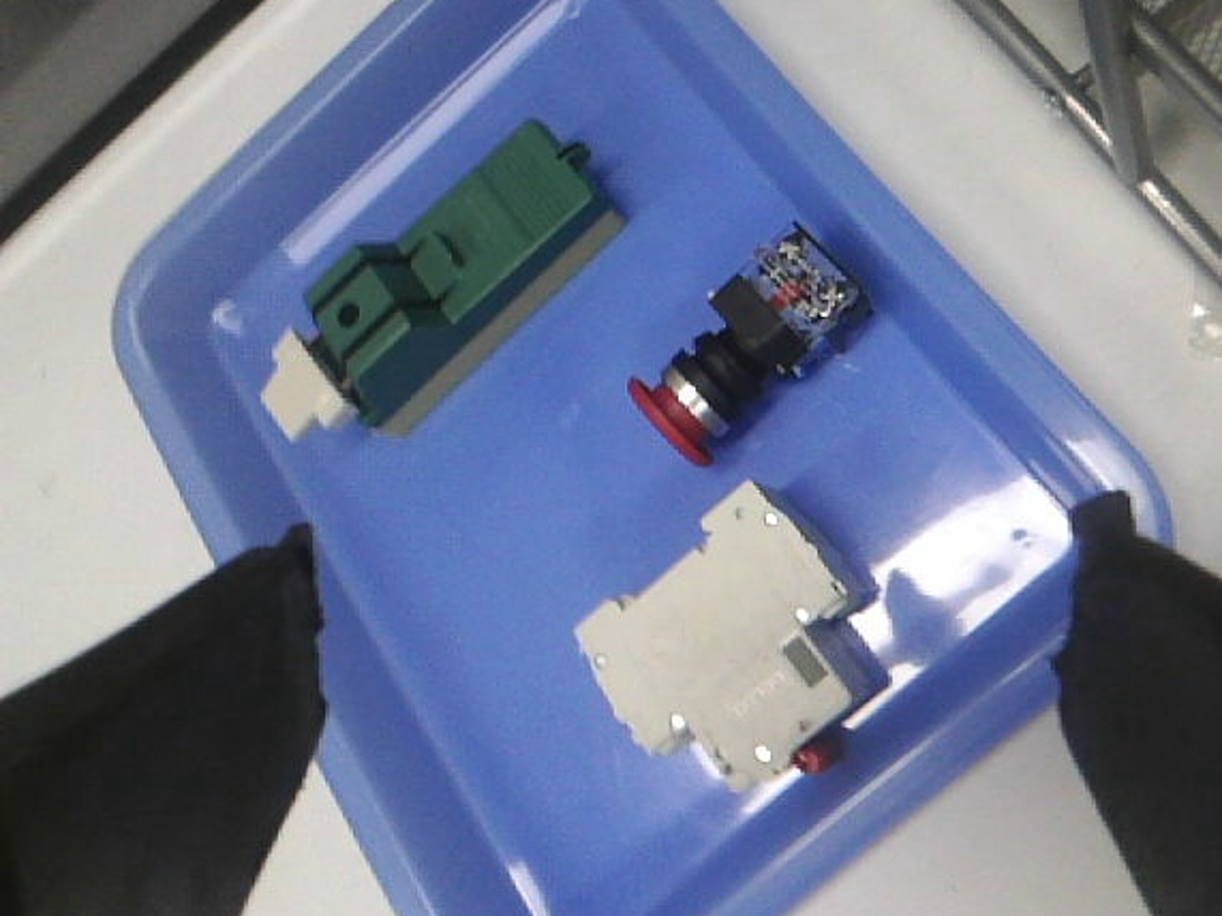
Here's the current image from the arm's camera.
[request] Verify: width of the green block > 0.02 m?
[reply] yes
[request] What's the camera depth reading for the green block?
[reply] 0.350 m
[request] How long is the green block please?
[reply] 0.116 m
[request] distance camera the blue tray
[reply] 0.324 m
